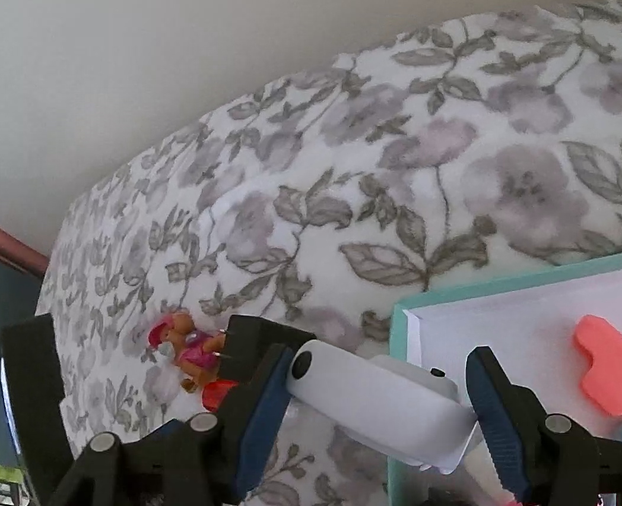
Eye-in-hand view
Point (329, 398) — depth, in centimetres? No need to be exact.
10 cm

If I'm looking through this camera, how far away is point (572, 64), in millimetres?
188 mm

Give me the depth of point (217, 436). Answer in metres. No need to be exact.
0.08 m

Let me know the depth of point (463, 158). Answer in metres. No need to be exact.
0.21 m

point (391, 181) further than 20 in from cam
nope

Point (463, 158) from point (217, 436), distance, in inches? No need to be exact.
8 in

